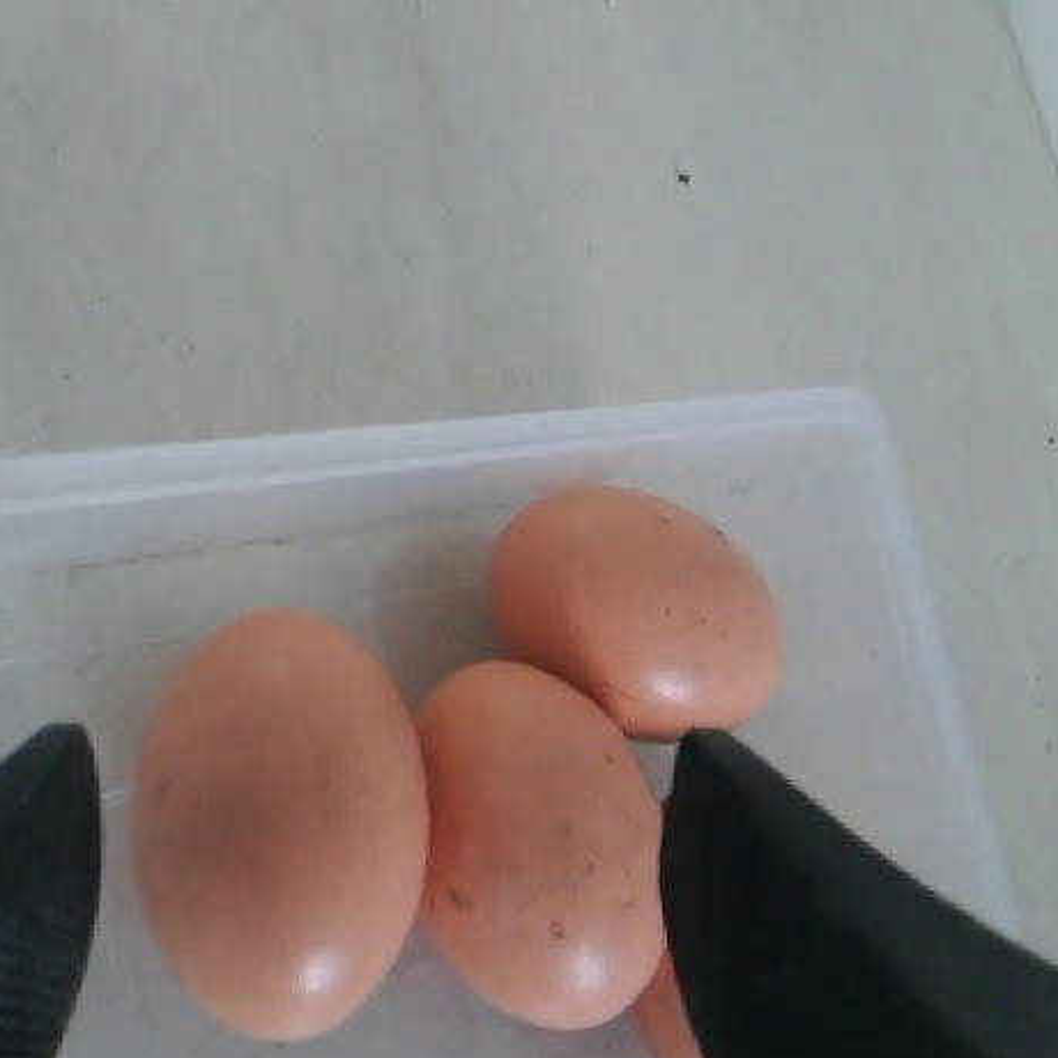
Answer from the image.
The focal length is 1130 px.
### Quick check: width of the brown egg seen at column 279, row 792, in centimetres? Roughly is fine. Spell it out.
four centimetres

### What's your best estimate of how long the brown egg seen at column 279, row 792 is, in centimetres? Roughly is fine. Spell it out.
six centimetres

